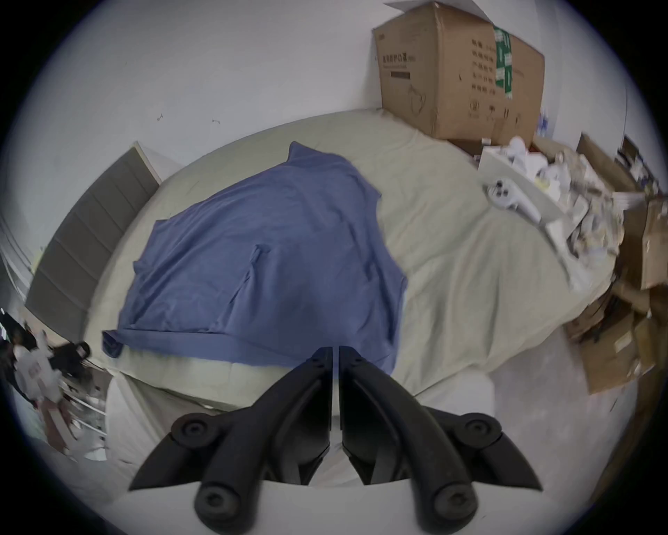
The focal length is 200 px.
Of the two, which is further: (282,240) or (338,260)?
(282,240)

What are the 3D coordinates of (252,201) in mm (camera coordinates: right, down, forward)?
(-172, -140, 382)

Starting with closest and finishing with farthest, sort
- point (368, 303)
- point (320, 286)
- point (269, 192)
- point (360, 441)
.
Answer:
1. point (360, 441)
2. point (368, 303)
3. point (320, 286)
4. point (269, 192)

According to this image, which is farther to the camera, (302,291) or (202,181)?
(202,181)

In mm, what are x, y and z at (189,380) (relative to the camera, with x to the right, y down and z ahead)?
(-212, 165, 208)

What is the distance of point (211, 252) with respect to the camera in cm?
32.5

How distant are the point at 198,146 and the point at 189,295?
1.120m

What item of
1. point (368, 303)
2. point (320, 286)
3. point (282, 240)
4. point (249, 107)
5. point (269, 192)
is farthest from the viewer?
point (249, 107)

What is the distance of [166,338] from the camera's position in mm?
242

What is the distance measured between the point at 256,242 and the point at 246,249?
0.022m

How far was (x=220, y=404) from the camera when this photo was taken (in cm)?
18.6

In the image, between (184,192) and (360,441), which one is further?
(184,192)

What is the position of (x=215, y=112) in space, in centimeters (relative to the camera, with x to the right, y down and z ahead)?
(-65.3, -85.5, 73.1)

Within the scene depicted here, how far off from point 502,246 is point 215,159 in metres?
1.097

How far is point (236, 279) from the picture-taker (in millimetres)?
286

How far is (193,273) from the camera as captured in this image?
0.306 metres

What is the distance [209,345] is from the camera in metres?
0.231

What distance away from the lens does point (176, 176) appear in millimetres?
830

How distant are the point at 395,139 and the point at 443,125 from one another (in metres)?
0.178

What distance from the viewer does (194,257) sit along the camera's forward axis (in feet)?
1.069

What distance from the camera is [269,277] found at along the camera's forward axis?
0.906 feet

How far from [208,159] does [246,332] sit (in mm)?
999

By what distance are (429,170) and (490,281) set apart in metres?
0.293
